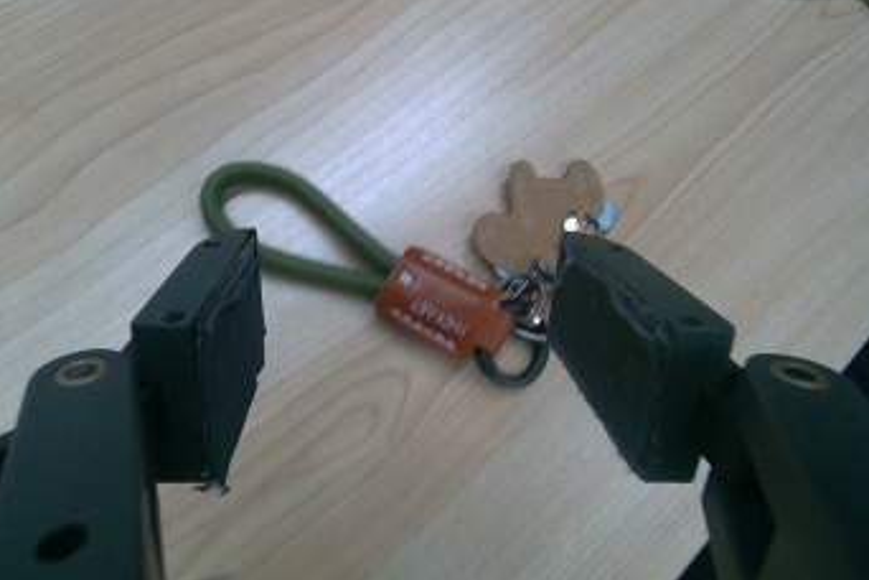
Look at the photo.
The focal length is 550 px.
Compared with 10 millimeters, is the orange tag wider?

yes

To move the orange tag located at column 438, row 301 onto the spot where the tan bear charm located at column 517, row 235 is, which way and how far in camera left/right, up/down and forward/back? (in mm) No need to be exact. Count left and down and forward as positive.

-29, -22, 21

